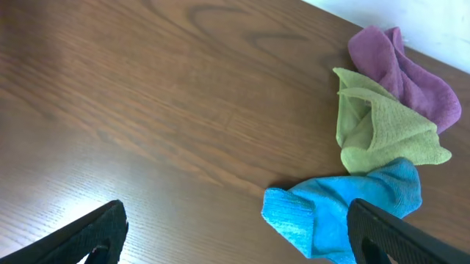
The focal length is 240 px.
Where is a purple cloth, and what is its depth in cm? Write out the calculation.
Pixel: (420, 89)
Edges: (362, 30), (447, 127)
Size in pixels = √((447 − 362)² + (127 − 30)²) = 129 px
True size ≈ 20.5 cm
Depth = focal length × true size ÷ size in pixels = 240 × 20.5 ÷ 129 = 38.1 cm
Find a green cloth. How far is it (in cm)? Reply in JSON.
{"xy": [385, 133], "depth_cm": 31.5}
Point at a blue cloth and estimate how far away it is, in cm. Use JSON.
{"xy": [304, 211], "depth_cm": 32.5}
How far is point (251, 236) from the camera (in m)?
0.366
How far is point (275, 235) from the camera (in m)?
0.370
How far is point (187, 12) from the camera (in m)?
0.394
